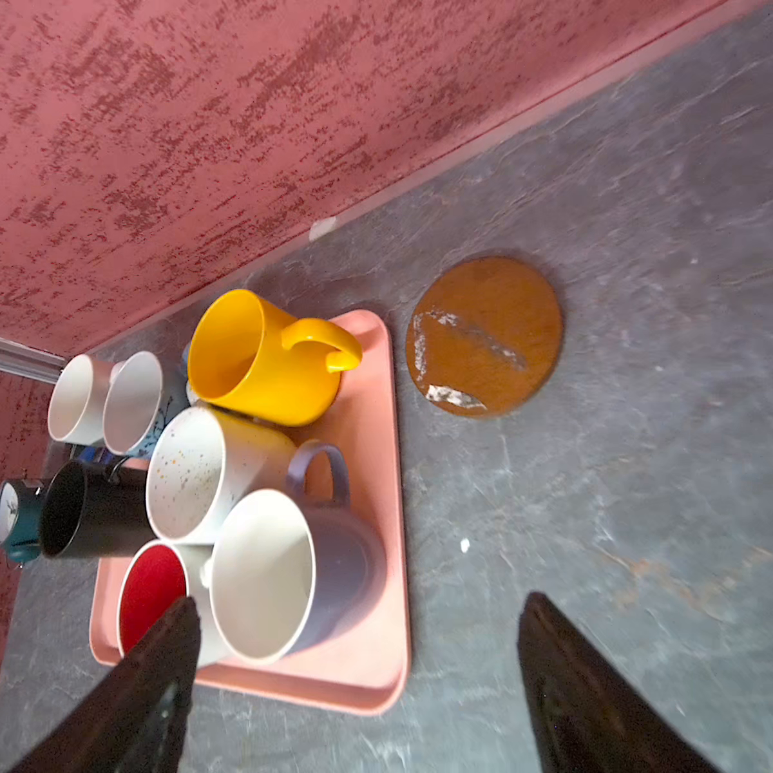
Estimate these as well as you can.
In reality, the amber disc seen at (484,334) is 10.8 cm wide.
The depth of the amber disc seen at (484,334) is 29.9 cm.
